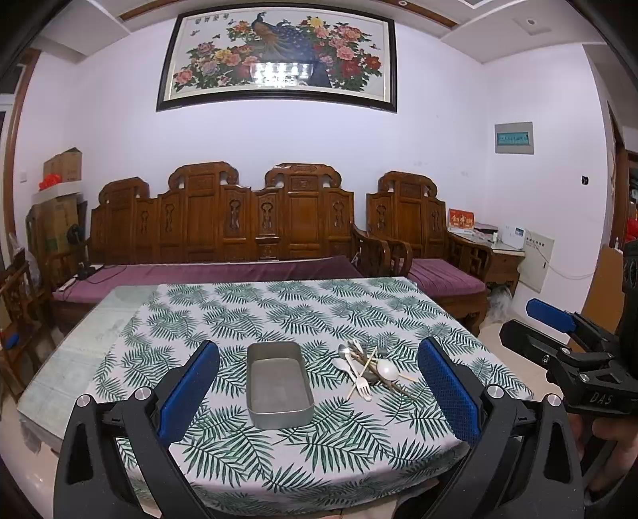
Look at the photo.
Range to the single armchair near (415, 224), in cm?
176.5
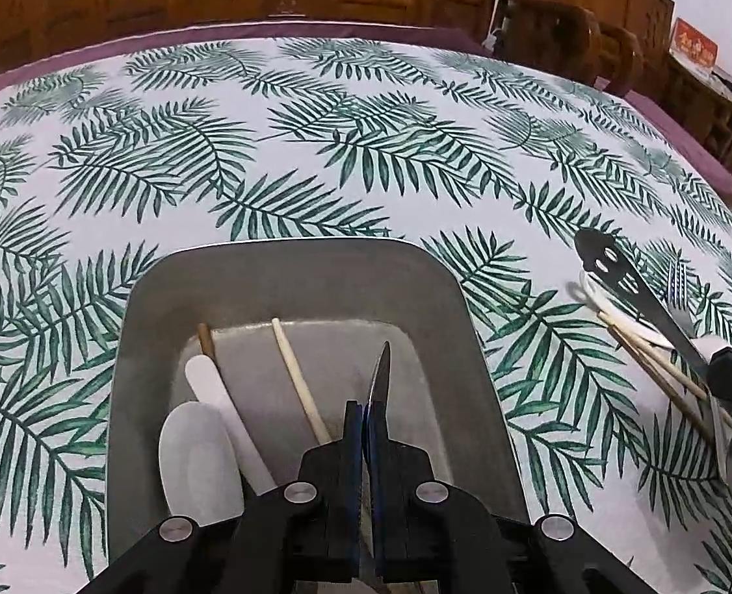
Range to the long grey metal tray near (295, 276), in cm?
16.5
